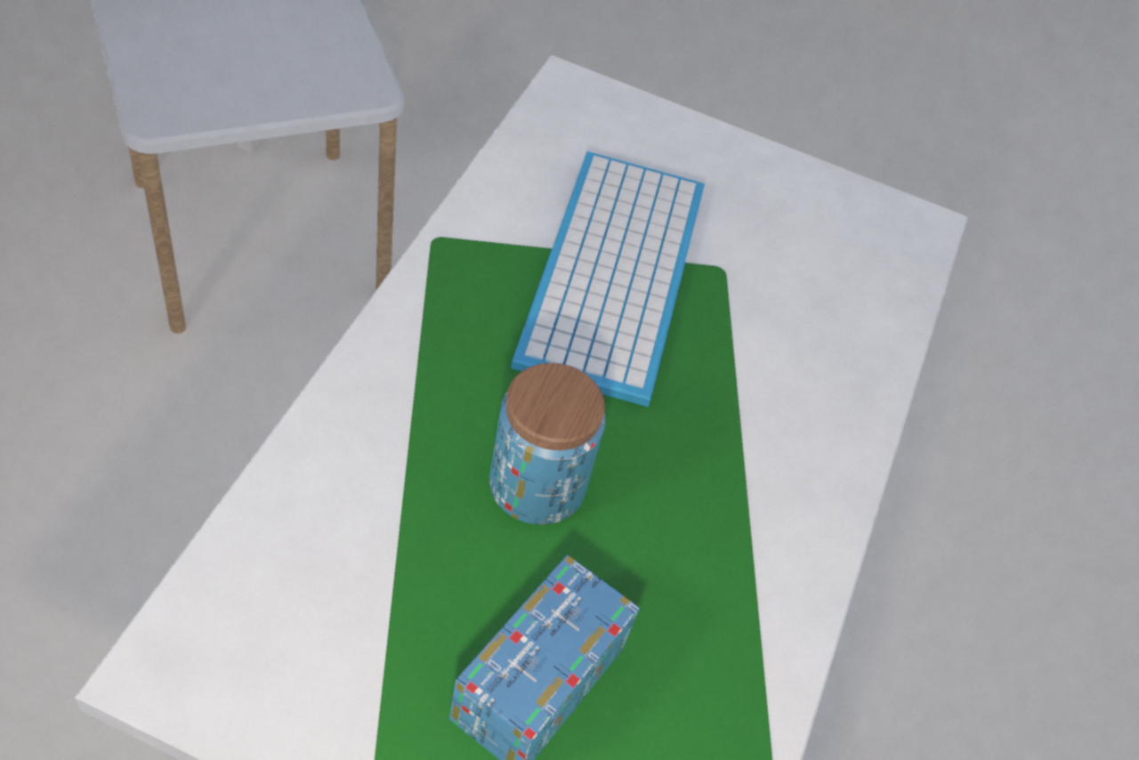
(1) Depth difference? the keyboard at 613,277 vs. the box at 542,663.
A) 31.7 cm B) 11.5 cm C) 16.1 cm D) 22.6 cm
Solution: A)
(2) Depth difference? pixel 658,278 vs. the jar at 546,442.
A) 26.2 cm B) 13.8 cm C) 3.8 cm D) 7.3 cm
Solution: A)
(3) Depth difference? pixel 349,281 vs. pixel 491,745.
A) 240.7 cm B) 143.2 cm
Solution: B)
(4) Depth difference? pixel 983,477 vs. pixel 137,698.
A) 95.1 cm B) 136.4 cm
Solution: B)
